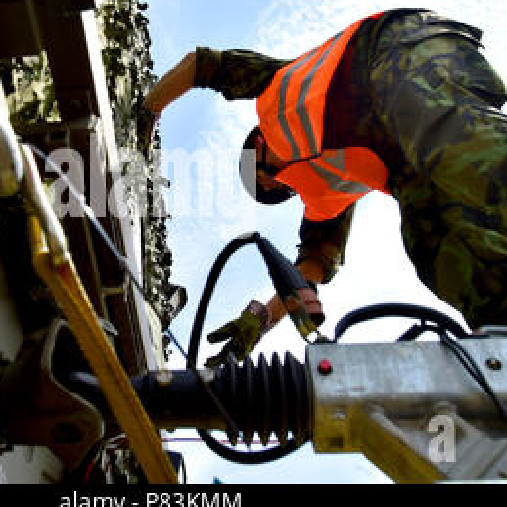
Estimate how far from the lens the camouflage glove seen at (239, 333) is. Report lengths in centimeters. 159.6cm.
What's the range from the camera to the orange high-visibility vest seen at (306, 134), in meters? 1.413m.
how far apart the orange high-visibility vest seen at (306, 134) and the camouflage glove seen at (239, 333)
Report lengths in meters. 0.479m.
